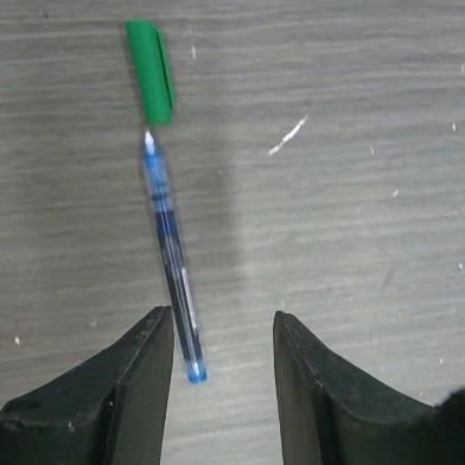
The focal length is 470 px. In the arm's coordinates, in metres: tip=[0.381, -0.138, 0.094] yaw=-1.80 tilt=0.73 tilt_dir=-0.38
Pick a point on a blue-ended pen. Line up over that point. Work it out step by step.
Blue-ended pen: at (158, 180)
Spot straight below the gripper: (201, 275)
Offset right in the picture ≈ -0.020 m
Offset up in the picture ≈ 0.045 m
Picture right, in the arm's axes = (cos(yaw), sin(yaw)) = (cos(-1.80), sin(-1.80)) = (-0.227, -0.974)
Picture up, in the arm's axes = (-sin(yaw), cos(yaw)) = (0.974, -0.227)
Move = offset right * picture right + offset up * picture up = -0.020 * (-0.227, -0.974) + 0.045 * (0.974, -0.227) = (0.048, 0.009) m
New position = tip + move = (0.381, -0.138) + (0.048, 0.009) = (0.429, -0.129) m
Length of the move = sqrt(0.048^2 + 0.009^2) = 0.049 m
Lined up before the move (within 0.02 m)? 0.049 >= 0.02, so no
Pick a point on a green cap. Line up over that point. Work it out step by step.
Green cap: at (145, 37)
Spot straight below the gripper: (201, 275)
Offset right in the picture ≈ -0.025 m
Offset up in the picture ≈ 0.103 m
Picture right, in the arm's axes = (cos(yaw), sin(yaw)) = (cos(-1.80), sin(-1.80)) = (-0.227, -0.974)
Picture up, in the arm's axes = (-sin(yaw), cos(yaw)) = (0.974, -0.227)
Move = offset right * picture right + offset up * picture up = -0.025 * (-0.227, -0.974) + 0.103 * (0.974, -0.227) = (0.106, 0.001) m
New position = tip + move = (0.381, -0.138) + (0.106, 0.001) = (0.487, -0.137) m
Length of the move = sqrt(0.106^2 + 0.001^2) = 0.106 m
Lined up before the move (within 0.02 m)? 0.106 >= 0.02, so no
